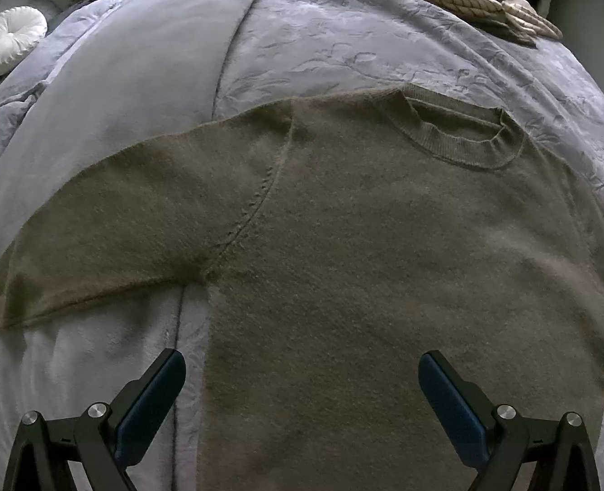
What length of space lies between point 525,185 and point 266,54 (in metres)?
0.322

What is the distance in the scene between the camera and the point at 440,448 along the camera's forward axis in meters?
0.134

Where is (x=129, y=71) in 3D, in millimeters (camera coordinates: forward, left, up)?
(274, 233, 246)

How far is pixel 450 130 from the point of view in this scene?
0.227 metres

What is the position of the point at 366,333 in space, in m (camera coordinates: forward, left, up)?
(0.170, -0.042, -0.056)

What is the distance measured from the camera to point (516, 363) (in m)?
0.162

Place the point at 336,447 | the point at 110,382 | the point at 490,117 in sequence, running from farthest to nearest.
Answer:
the point at 490,117 → the point at 110,382 → the point at 336,447

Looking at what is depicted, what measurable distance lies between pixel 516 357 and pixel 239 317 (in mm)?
222

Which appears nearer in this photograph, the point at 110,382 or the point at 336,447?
the point at 336,447

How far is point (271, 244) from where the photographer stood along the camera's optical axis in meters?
0.202

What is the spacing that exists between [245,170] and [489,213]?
0.704 ft

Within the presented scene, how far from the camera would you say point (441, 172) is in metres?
0.217

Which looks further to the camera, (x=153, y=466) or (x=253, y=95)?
(x=253, y=95)

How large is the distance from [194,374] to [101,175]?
20.4 cm

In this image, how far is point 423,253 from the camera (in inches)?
7.65

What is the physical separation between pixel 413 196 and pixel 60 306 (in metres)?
0.339

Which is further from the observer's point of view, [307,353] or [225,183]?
[225,183]

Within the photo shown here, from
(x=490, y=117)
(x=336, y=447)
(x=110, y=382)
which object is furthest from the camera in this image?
(x=490, y=117)

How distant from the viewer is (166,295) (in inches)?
7.92

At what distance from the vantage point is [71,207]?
0.680 feet

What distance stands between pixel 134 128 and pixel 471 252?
13.66 inches

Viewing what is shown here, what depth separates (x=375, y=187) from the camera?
0.709 feet

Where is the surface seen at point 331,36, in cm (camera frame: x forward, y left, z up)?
(28.4, -3.8, 27.0)
